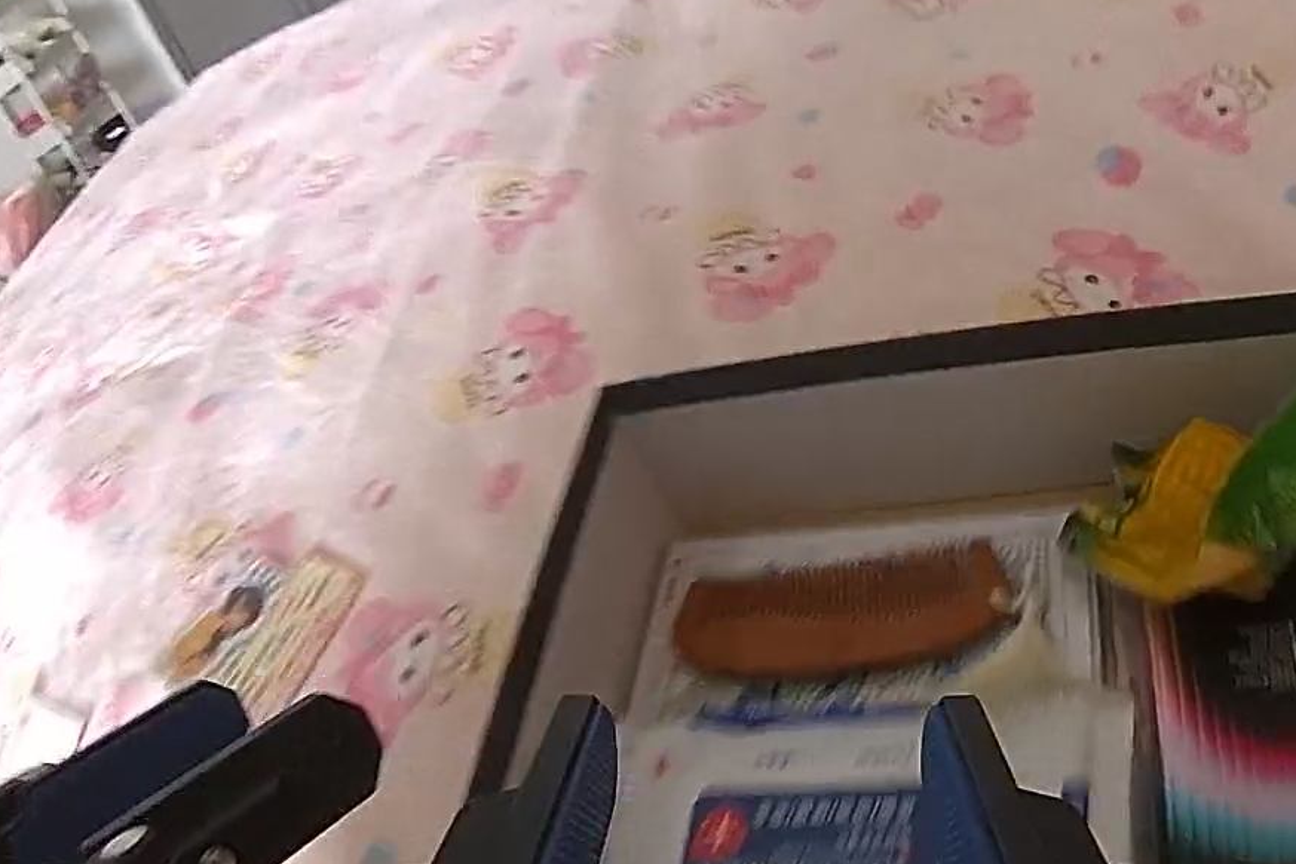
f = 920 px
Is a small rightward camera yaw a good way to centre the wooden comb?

yes

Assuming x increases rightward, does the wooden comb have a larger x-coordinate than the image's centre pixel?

yes

